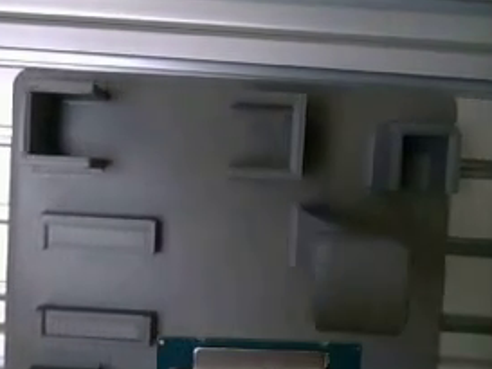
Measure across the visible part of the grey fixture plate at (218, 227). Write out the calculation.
Real size: about 21.8 cm
Edge pixels: (8, 271), (442, 287)
Size in pixels = sqrt((442 - 8)^2 + (287 - 271)^2) = 434 px
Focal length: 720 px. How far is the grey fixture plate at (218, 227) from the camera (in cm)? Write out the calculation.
Distance = focal length * real size / size in pixels = 720 * 21.8 / 434 = 36.2 cm
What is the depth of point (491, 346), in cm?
36.2
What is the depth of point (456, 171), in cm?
31.1
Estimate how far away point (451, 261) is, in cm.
35.9
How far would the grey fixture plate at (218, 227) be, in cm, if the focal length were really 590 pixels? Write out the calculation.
Distance = focal length * real size / size in pixels = 590 * 21.8 / 434 = 29.6 cm
